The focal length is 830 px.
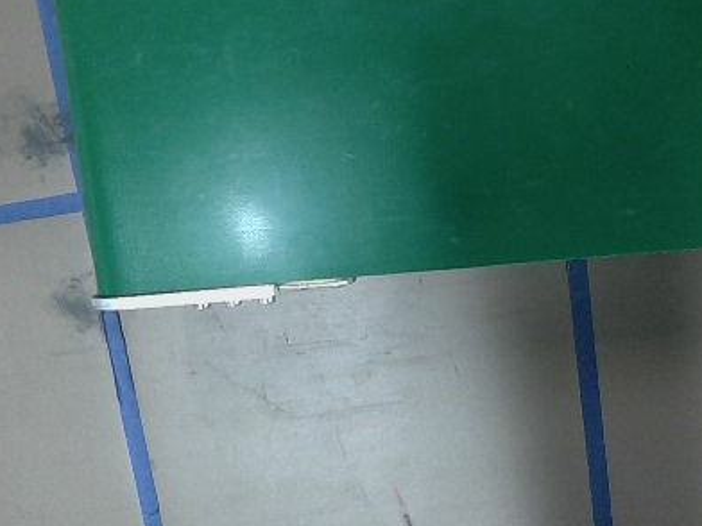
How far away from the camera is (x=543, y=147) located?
1.107 ft

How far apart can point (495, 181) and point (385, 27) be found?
0.253 ft

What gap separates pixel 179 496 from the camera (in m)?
0.455

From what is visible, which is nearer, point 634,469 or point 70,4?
point 70,4

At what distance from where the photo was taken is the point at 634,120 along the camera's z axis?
13.11 inches

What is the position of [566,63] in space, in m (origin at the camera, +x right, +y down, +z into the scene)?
(0.088, -0.081, 0.333)

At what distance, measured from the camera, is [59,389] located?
1.480 feet

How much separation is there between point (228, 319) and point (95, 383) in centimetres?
8.1

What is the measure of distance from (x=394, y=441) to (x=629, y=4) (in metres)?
0.243

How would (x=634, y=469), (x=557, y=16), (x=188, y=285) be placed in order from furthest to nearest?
1. (x=634, y=469)
2. (x=188, y=285)
3. (x=557, y=16)

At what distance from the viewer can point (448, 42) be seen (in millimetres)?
336

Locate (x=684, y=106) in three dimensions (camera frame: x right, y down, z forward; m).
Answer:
(0.136, -0.064, 0.331)

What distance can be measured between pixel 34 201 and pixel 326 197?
0.575ft

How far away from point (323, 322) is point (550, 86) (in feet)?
0.558

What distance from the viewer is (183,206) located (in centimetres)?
35.6

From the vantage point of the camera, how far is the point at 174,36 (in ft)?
1.134

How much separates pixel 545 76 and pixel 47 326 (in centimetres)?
28.6

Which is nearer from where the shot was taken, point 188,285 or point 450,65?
point 450,65

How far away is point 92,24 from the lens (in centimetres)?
34.8

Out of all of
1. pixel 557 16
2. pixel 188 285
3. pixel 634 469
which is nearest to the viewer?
pixel 557 16

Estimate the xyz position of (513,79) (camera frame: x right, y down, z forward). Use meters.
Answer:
(0.066, -0.075, 0.335)

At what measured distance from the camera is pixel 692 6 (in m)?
0.326
